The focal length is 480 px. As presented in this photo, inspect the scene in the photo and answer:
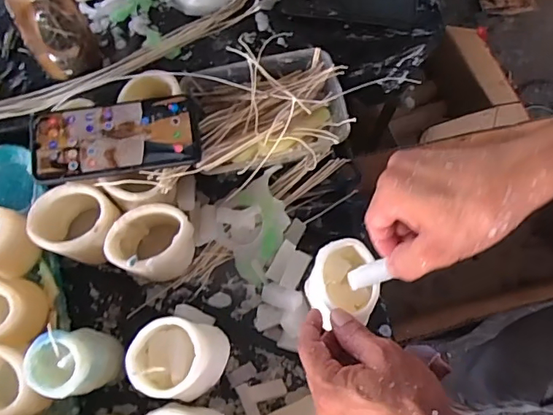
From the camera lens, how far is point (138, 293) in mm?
515

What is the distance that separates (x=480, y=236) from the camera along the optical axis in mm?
313

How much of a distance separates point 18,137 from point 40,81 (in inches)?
2.60

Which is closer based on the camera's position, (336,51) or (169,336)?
(169,336)

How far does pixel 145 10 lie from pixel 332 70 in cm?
23.6

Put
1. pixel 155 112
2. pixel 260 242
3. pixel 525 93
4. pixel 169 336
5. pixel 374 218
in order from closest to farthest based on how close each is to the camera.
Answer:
pixel 374 218 < pixel 169 336 < pixel 155 112 < pixel 260 242 < pixel 525 93

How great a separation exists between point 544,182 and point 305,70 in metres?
0.304

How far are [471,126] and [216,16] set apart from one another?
0.655 metres

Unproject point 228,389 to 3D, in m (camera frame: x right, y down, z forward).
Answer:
(-0.049, 0.185, 0.490)

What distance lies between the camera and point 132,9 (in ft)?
1.851

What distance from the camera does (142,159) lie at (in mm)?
456

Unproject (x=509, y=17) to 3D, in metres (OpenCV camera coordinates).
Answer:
(0.690, -0.563, 1.416)

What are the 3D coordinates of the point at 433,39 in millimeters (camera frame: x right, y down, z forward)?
(184, -196, 560)

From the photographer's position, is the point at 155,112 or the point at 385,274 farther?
the point at 155,112

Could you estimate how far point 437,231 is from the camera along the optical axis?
12.56 inches

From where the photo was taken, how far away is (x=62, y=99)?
527 mm

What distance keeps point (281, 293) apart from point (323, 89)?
0.742ft

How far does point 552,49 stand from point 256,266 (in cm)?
130.5

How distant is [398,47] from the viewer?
1.845ft

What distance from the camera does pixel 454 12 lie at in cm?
142.2

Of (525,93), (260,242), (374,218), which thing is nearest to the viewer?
(374,218)

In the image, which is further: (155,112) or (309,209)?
(309,209)

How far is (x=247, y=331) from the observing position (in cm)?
50.6
